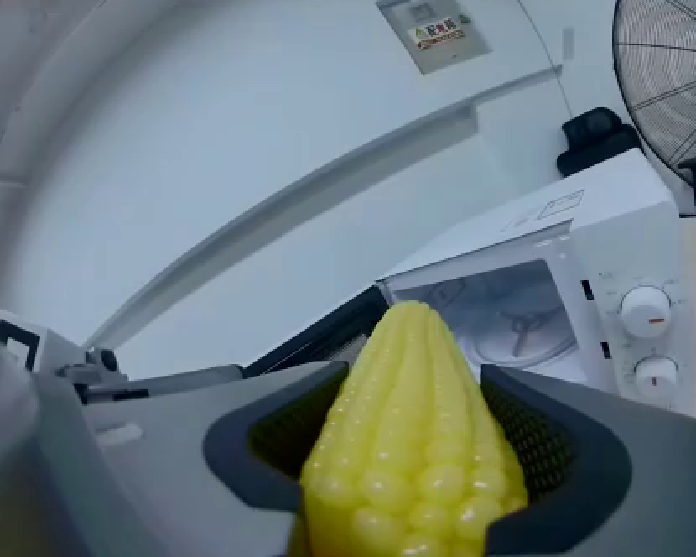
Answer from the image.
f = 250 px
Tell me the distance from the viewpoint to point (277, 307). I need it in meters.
Approximately 1.397 m
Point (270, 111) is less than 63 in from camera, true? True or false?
True
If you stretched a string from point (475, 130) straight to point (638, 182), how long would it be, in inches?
Approximately 49.8 in
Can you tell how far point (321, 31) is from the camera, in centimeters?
Approximately 98.5 cm
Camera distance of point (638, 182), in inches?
Approximately 4.6 in
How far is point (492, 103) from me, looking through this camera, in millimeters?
Approximately 960 mm
